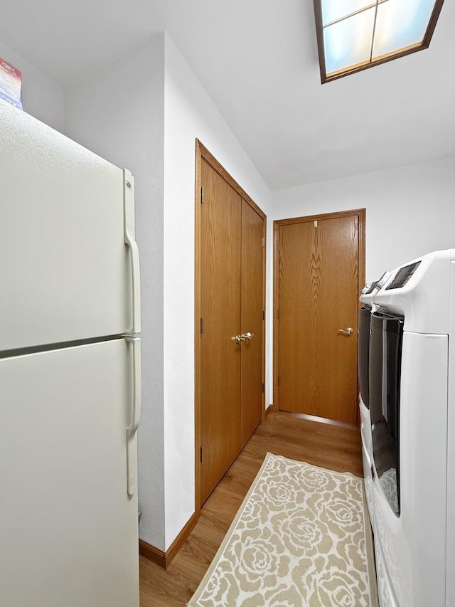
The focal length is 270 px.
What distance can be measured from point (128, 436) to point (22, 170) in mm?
887

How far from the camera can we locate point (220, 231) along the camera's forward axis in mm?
1857

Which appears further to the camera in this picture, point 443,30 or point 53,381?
point 443,30

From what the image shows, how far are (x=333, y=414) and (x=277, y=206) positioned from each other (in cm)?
239

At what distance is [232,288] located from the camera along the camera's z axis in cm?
205

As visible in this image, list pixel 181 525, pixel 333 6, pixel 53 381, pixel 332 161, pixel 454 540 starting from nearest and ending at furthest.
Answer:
pixel 454 540 → pixel 53 381 → pixel 333 6 → pixel 181 525 → pixel 332 161

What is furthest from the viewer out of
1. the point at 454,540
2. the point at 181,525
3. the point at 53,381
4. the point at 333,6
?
the point at 181,525

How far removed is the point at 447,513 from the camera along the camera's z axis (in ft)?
1.86

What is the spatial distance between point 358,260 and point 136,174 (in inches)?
89.6

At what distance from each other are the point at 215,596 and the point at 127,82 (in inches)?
97.6

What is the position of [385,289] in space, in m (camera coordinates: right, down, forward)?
(0.52, -0.04, 0.87)

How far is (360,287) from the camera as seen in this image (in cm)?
271

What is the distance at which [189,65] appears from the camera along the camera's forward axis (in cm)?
144

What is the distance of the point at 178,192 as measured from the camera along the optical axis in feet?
4.53

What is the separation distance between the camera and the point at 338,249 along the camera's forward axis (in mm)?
2807

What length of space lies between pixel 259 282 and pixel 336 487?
1786mm

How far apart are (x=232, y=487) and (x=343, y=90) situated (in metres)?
2.67

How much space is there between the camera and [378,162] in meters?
2.49

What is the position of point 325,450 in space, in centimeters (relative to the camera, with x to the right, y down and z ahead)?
(86, 128, 231)

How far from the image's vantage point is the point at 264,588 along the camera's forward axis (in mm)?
1223

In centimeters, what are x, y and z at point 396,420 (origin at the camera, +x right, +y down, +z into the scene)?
(46, 32, 72)

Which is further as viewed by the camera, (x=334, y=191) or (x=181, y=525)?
(x=334, y=191)

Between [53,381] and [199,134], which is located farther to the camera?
[199,134]
